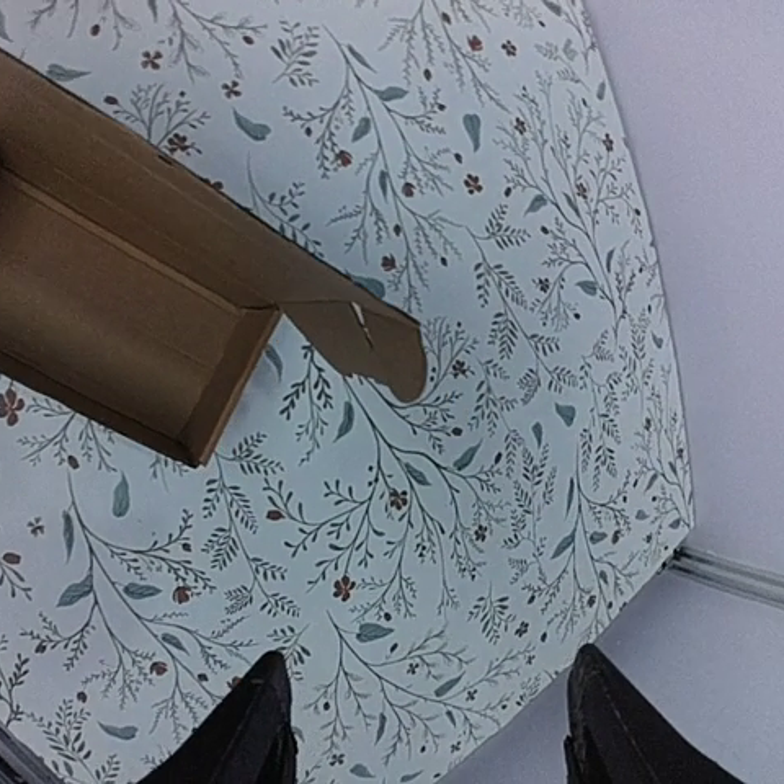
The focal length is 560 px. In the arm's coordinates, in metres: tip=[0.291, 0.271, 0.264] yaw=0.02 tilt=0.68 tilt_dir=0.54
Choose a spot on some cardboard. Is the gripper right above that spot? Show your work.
Cardboard: at (72, 260)
Going straight down, the gripper lands at: (181, 450)
Offset right in the image ≈ -0.054 m
Offset up in the image ≈ 0.106 m
Image right, in the arm's axes = (cos(yaw), sin(yaw)) = (cos(0.02), sin(0.02)) = (1.000, 0.020)
Image up, in the arm's axes = (-sin(yaw), cos(yaw)) = (-0.020, 1.000)
Move = offset right · image right + offset up · image up = -0.054 · (1.000, 0.020) + 0.106 · (-0.020, 1.000) = (-0.056, 0.105) m
Target = tip + move = (0.291, 0.271) + (-0.056, 0.105) = (0.235, 0.376) m
Length of the move = √((-0.056)² + 0.105²) = 0.119 m
Lined up (within 0.02 m)? 0.119 ≥ 0.02, so no
